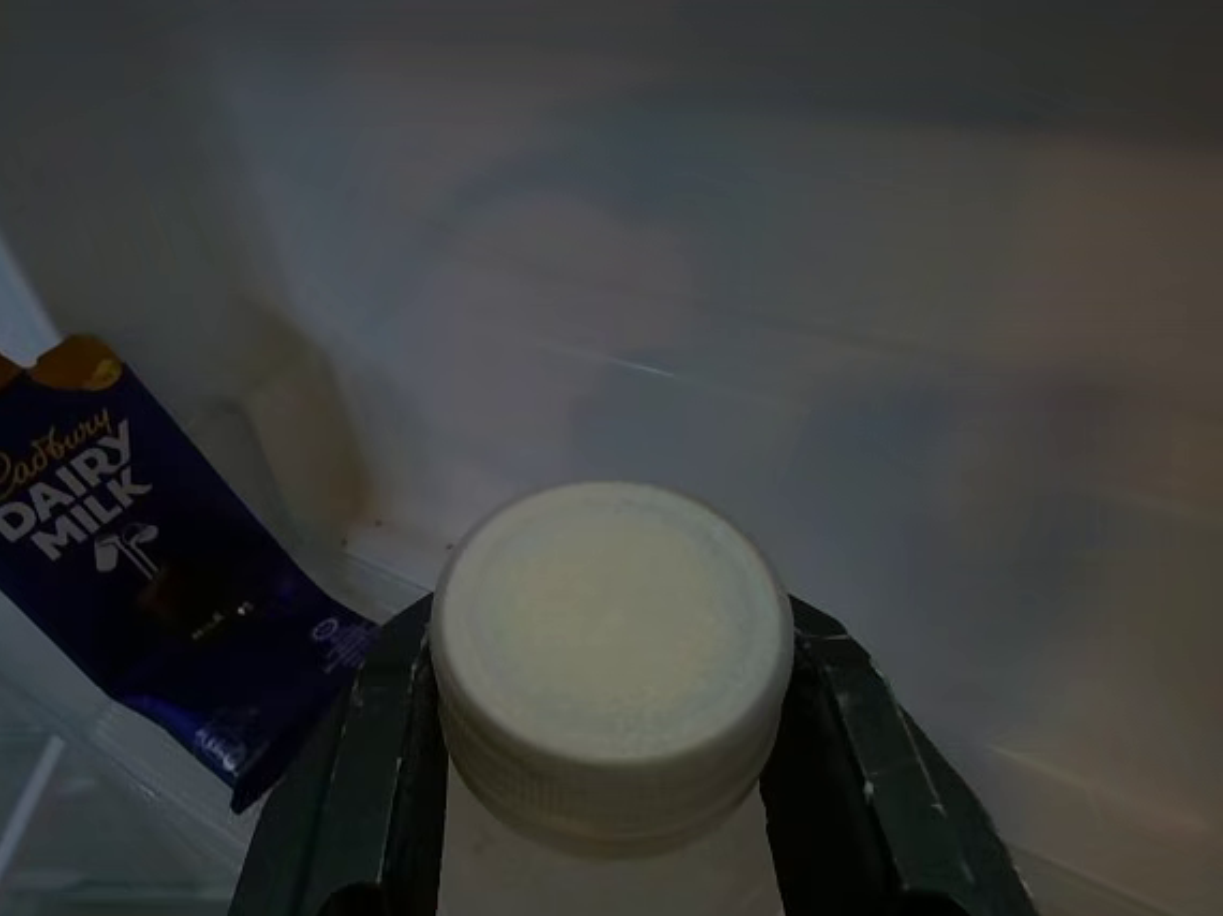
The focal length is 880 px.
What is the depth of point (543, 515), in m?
0.095
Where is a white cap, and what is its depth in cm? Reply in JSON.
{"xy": [614, 631], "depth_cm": 8.3}
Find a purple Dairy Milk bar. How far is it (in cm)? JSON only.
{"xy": [48, 470], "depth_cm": 15.9}
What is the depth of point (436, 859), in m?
0.085
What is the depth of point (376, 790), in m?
0.072
